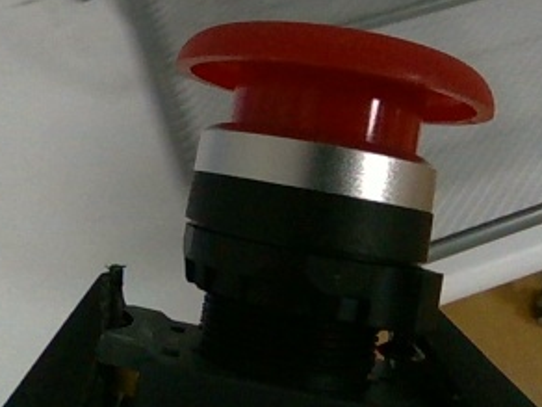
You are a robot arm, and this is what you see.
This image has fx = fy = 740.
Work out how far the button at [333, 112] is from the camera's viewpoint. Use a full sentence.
The range from the camera to the button at [333, 112] is 79 millimeters.
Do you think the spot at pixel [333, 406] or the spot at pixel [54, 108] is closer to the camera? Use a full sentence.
Between the spot at pixel [54, 108] and the spot at pixel [333, 406], the nearer to the camera turns out to be the spot at pixel [333, 406].
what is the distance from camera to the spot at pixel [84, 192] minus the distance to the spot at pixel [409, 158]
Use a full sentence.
The spot at pixel [84, 192] is more remote from the camera than the spot at pixel [409, 158] by 247 millimeters.
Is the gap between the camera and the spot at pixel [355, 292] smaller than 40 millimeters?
no
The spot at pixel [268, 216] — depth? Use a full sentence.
The z-distance from the camera to the spot at pixel [268, 216] is 78 millimeters.
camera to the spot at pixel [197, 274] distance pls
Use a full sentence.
Relative to the camera, the spot at pixel [197, 274] sits at a depth of 82 millimeters.
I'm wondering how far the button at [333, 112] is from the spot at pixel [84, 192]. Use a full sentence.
The estimated distance from the button at [333, 112] to the spot at pixel [84, 192] is 265 millimeters.
